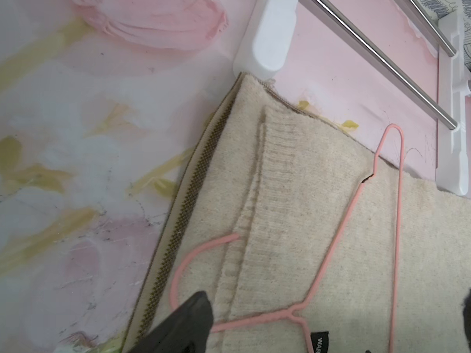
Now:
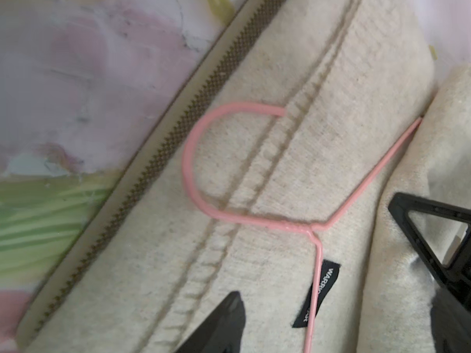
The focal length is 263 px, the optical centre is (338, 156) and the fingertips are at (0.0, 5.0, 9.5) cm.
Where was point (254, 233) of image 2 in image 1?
[238, 336]
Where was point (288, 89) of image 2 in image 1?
[230, 219]
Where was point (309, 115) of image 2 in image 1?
[252, 230]
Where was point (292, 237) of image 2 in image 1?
[274, 326]
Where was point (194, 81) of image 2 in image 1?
[162, 244]
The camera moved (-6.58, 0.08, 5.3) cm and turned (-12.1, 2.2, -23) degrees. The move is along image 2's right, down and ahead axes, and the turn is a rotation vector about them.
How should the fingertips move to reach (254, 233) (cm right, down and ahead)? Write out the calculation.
In image 1: (238, 336)
Lens distortion: small
With the camera's turn undone = (238, 336) rotated by (12.1, -2.2, 23) degrees = (189, 219)
Shift in x = 189 - 254 = -65 px
Pixels from centre = 189 - 338 = -149 px
Depth = (focal length * move right - pixels from centre * move ahead) / shift = (263 * (-6.58) - (-149) * 5.3) / (-65) = (-1730.54 - (-789.7)) / (-65) = -940.84 / (-65) = 14.5 cm
Right of the camera ≈ -4.6 cm
Down from the camera ≈ 4.0 cm
From the fingertips = (right, down, depth) - fingertips = (-4.6, 4.0, 14.5) - (0.0, 5.0, 9.5) = (-4.6, -1.0, 5.0) cm
Would the fingertips close on that exact spot? no
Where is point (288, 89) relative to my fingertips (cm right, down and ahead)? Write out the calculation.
In image 1: (230, 219)
Lens distortion: small
With the camera's turn undone = (230, 219) rotated by (12.1, -2.2, 23) degrees = (214, 115)
Shift in x = 214 - 288 = -74 px
Pixels from centre = 214 - 338 = -124 px
Depth = (focal length * move right - pixels from centre * move ahead) / shift = (263 * (-6.58) - (-124) * 5.3) / (-74) = (-1730.54 - (-657.2)) / (-74) = -1073.34 / (-74) = 14.5 cm
Right of the camera ≈ -2.8 cm
Down from the camera ≈ -3.5 cm
From the fingertips = (right, down, depth) - fingertips = (-2.8, -3.5, 14.5) - (0.0, 5.0, 9.5) = (-2.8, -8.5, 5.0) cm
Would the fingertips close on that exact spot? no
